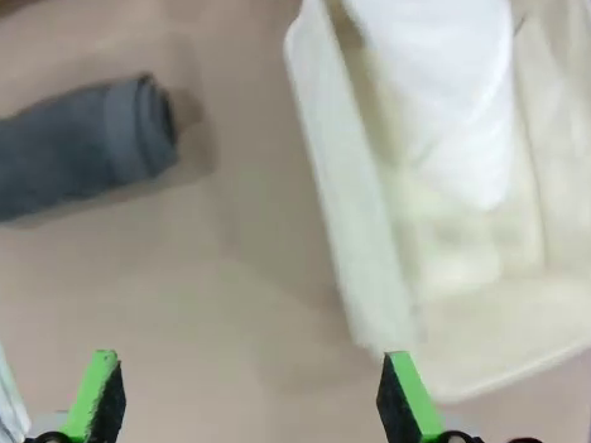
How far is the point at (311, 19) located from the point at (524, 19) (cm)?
21.9
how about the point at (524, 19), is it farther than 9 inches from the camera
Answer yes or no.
yes
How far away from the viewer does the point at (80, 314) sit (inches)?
13.8
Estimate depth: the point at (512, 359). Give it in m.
0.274
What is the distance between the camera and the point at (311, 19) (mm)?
261
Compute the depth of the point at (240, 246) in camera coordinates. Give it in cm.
36.3
